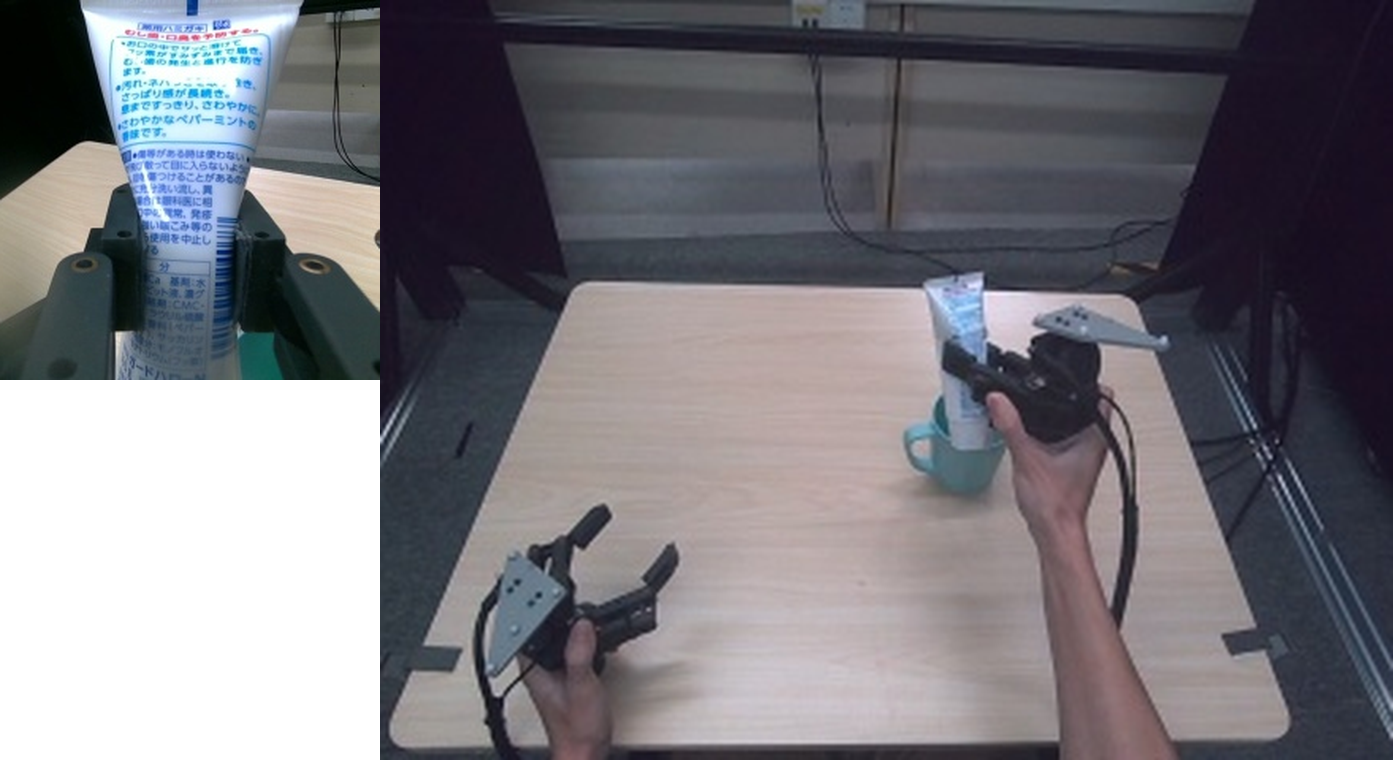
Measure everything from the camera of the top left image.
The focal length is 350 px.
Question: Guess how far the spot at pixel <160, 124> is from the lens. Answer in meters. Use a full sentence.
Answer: From the lens, the spot at pixel <160, 124> is about 0.071m away.

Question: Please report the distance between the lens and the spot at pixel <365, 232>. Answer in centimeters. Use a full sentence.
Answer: From the viewpoint of this photo, the spot at pixel <365, 232> is 38.1cm away.

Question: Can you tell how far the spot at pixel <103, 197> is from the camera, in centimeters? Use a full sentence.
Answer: The distance between the lens and the spot at pixel <103, 197> is 50.8cm.

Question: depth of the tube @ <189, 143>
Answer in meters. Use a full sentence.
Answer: The estimated depth of the tube @ <189, 143> from the camera is 0.071m.

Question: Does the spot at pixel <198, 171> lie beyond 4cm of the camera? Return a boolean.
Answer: True

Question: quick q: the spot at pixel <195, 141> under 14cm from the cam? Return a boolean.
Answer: True

